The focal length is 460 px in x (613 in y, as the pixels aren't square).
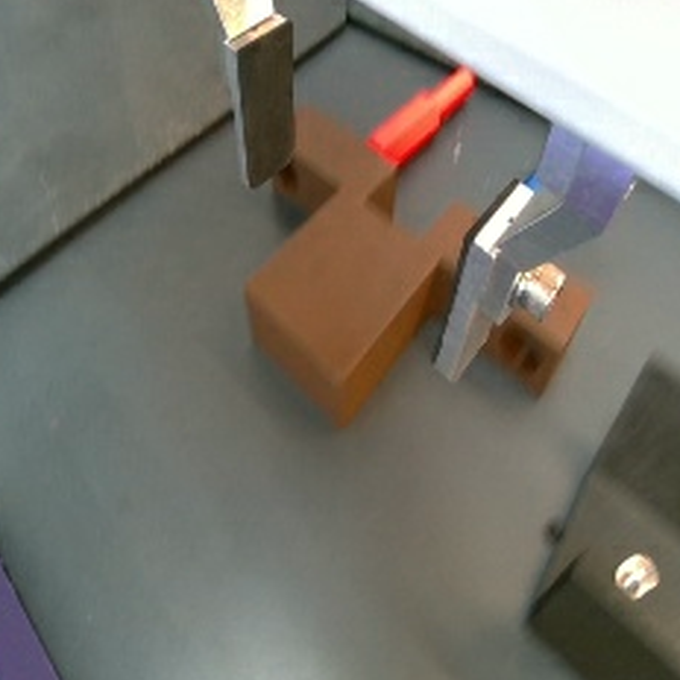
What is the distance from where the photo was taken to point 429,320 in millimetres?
235

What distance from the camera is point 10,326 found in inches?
9.25

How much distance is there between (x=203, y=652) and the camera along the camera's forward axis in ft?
0.54

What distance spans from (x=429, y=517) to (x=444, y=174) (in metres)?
0.17

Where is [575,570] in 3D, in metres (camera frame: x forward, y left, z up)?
(0.130, -0.066, -0.048)

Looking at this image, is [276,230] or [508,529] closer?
[508,529]

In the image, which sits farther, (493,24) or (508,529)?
(508,529)

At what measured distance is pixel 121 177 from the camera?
27.6 centimetres

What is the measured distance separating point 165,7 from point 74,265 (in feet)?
0.46

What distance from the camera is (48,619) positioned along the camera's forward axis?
16.8 centimetres

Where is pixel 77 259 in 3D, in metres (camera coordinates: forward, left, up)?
(0.259, 0.152, 0.035)

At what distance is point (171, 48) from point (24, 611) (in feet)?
0.83

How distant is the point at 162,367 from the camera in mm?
222

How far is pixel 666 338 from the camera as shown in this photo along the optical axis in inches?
9.04

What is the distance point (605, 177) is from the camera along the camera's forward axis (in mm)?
90

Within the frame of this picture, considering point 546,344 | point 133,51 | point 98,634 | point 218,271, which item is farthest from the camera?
point 133,51

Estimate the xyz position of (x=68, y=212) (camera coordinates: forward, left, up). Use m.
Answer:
(0.260, 0.158, 0.056)

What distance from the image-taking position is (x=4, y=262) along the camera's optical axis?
0.793 ft

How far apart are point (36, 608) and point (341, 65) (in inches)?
12.76

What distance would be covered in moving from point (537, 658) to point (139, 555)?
15.2 centimetres

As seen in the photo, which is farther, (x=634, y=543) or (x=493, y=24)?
(x=634, y=543)

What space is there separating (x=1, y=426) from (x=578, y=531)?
253mm

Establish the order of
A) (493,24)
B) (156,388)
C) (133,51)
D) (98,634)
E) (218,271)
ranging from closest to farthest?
(493,24) < (98,634) < (156,388) < (218,271) < (133,51)
